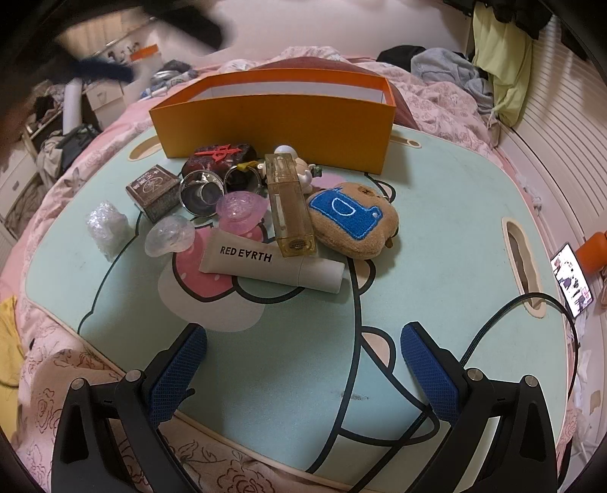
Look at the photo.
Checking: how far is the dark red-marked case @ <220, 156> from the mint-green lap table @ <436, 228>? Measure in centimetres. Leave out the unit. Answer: 17.7
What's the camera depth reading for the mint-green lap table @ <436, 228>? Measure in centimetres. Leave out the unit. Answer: 15.5
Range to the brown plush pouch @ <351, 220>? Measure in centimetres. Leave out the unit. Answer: 11.9
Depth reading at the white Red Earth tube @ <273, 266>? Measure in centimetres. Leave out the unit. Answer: 12.0
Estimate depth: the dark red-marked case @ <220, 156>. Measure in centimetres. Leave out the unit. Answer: 16.6
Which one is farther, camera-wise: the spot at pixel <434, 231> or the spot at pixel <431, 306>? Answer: spot at pixel <434, 231>
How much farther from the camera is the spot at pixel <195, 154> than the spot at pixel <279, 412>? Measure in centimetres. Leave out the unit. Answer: 7.9
